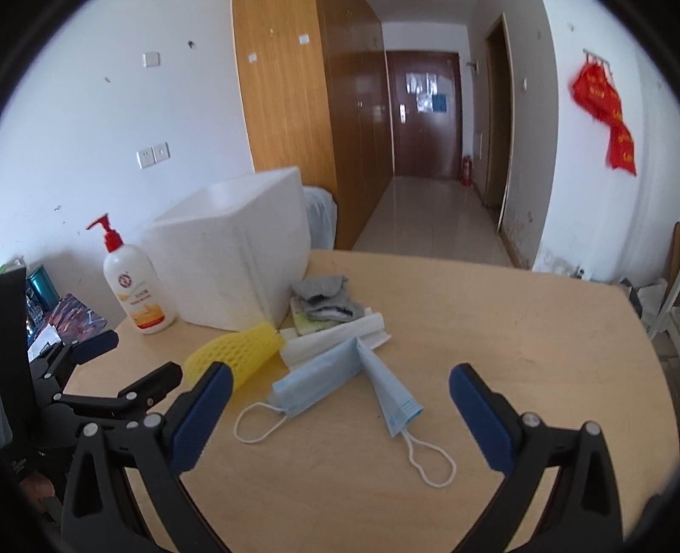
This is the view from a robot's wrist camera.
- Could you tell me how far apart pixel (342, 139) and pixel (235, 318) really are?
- 153.2 cm
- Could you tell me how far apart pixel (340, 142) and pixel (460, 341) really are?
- 152.6 cm
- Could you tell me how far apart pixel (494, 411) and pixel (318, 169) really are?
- 159.0 cm
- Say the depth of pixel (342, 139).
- 146.1 cm
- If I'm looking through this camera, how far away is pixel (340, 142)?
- 143.5 cm
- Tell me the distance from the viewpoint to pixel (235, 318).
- 29.5 cm
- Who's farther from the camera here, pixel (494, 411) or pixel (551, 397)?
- Pixel (551, 397)
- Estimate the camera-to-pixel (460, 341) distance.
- 26.7 cm
